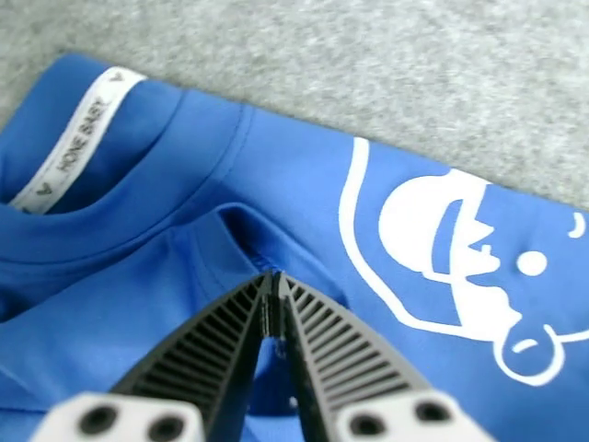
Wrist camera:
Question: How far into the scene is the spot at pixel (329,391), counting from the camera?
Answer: 0.082 m.

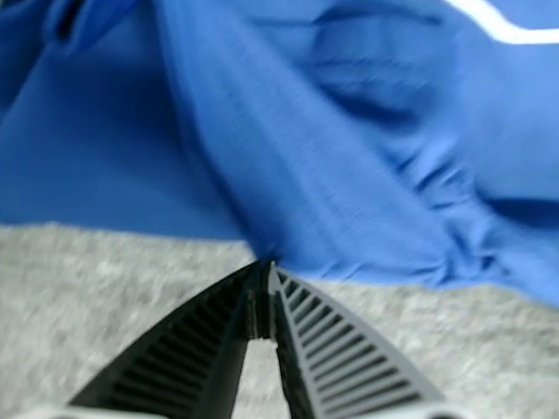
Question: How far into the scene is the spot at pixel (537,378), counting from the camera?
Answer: 0.148 m.

